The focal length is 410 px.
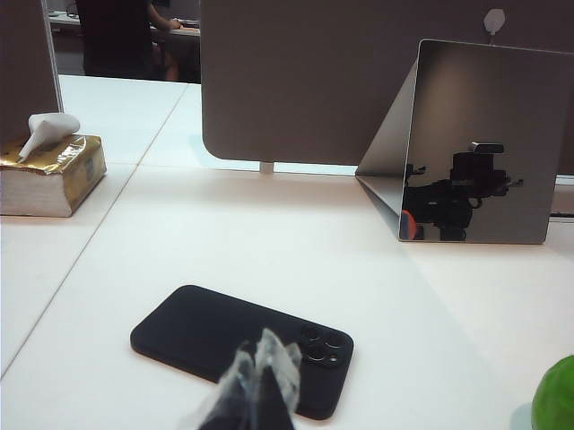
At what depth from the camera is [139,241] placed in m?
0.445

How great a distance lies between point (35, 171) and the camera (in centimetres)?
44.8

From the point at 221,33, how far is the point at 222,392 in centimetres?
45.9

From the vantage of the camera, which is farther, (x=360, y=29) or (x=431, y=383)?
(x=360, y=29)

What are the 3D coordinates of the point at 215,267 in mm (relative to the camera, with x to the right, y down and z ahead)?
(-80, 52, 414)

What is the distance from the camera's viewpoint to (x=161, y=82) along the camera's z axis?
1220 mm

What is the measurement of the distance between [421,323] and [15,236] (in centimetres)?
42.1

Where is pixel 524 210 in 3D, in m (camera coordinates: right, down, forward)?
(0.286, -0.007, 0.511)

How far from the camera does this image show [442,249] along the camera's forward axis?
1.610ft

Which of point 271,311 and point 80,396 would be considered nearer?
point 80,396

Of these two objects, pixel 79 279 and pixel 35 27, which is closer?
pixel 79 279

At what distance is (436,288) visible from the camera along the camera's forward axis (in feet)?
1.370

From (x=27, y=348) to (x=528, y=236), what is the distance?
0.544 meters

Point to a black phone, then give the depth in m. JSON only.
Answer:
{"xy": [206, 337], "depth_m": 0.316}

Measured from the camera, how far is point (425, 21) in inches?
22.67

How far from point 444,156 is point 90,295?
40.3 centimetres

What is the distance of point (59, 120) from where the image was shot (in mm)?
508

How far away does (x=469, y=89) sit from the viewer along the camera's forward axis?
1.541ft
